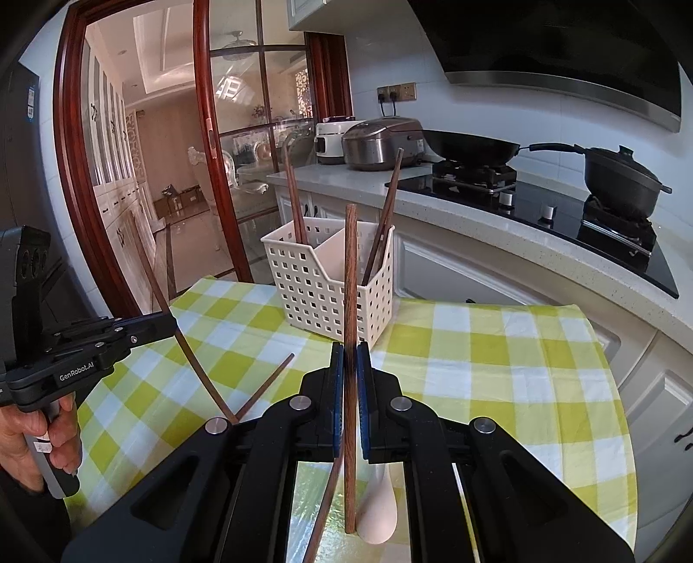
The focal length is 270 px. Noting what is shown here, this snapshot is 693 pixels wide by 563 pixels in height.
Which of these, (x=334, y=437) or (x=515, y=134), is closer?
(x=334, y=437)

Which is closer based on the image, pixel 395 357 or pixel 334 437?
pixel 334 437

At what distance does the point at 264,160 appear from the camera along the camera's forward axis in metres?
1.337

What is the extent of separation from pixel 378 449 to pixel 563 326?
424mm

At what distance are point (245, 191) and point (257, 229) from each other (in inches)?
9.74

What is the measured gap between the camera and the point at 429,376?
0.984ft

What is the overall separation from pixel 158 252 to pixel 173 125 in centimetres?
299.5

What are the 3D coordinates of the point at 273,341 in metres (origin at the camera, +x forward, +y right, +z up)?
(0.376, -0.110, -0.080)

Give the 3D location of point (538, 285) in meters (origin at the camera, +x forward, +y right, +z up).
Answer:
(0.415, 0.363, 0.003)

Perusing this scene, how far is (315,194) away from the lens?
0.951 meters

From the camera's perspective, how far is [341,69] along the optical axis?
3.901ft

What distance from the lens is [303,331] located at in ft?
1.283

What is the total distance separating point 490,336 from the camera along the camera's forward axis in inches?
13.27

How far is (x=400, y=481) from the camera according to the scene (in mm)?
197

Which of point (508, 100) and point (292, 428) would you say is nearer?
point (292, 428)

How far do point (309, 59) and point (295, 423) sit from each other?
5.840 feet

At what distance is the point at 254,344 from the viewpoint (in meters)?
0.374

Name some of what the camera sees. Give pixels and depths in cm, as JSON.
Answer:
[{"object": "white spoon", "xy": [380, 507], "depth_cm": 17.6}]
